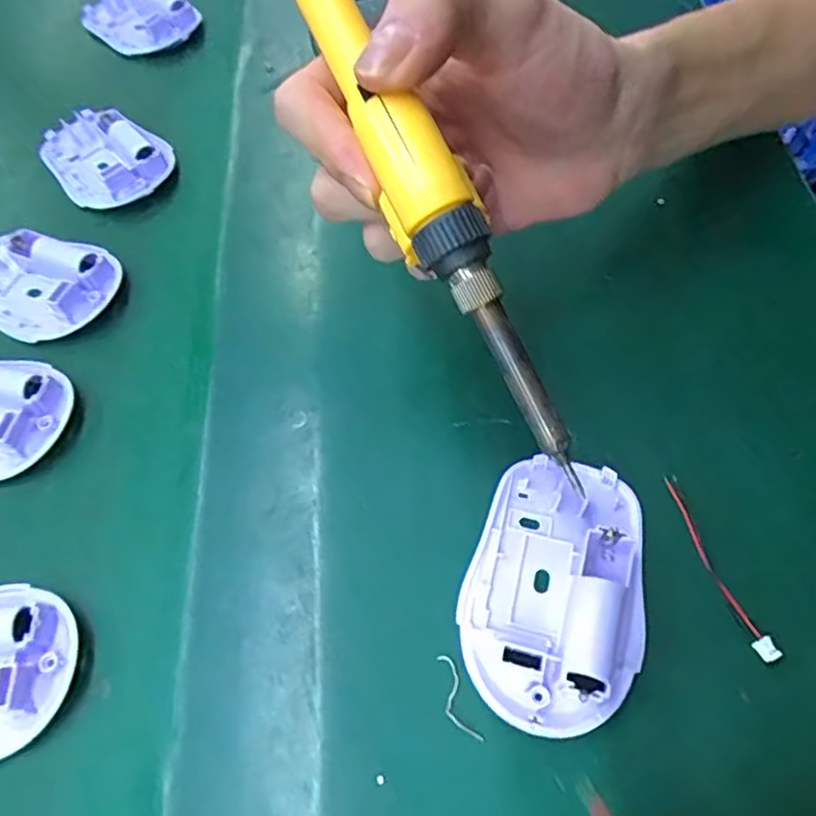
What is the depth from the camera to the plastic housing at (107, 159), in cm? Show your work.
Opposite edges: (40, 157), (176, 157)
Actual size across the line of sight ≈ 7.9 cm
Apparent size = 176 - 40 = 136 px
Focal length ≈ 630 px
Distance = focal length × actual size / apparent size = 630 × 7.9 / 136 = 36.6 cm
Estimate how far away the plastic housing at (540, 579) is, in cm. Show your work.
Opposite edges: (546, 455), (546, 739)
Actual size across the line of sight ≈ 10.1 cm
Apparent size = 739 - 455 = 284 px
Distance = focal length × actual size / apparent size = 630 × 10.1 / 284 = 22.4 cm
